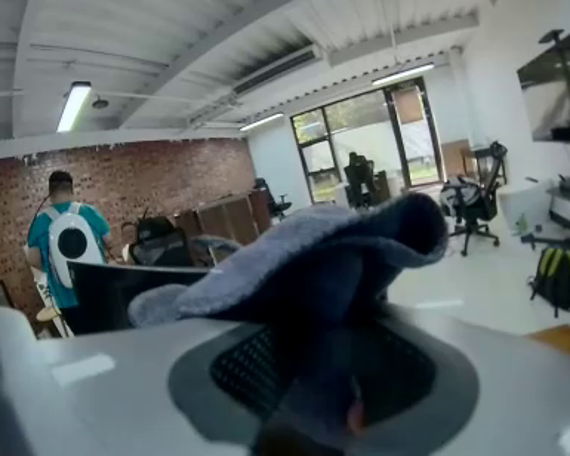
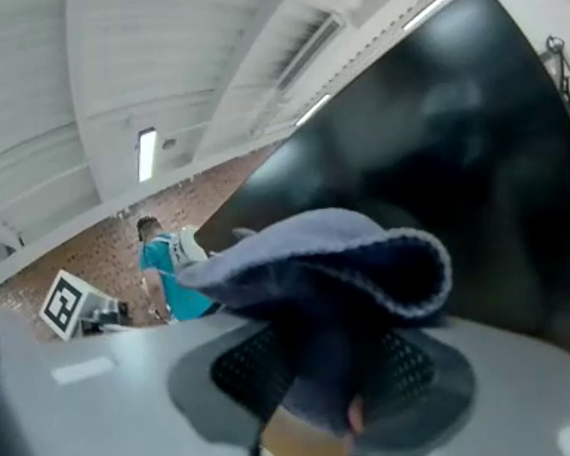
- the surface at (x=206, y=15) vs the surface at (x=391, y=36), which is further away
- The surface at (x=391, y=36)
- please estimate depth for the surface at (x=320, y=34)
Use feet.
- 7.3 feet
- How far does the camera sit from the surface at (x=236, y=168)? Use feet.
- 14.7 feet
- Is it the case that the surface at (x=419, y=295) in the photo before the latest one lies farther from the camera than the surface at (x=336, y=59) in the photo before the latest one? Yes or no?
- No
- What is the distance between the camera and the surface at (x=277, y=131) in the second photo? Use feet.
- 17.1 feet
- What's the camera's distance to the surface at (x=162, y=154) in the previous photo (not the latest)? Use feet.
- 12.8 feet
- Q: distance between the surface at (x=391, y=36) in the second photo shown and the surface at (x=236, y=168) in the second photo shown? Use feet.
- 14.0 feet
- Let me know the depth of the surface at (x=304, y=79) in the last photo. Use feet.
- 9.8 feet
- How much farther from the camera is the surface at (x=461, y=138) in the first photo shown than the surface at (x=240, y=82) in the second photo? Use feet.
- 1.7 feet
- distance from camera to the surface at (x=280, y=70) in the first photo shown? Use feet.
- 8.5 feet
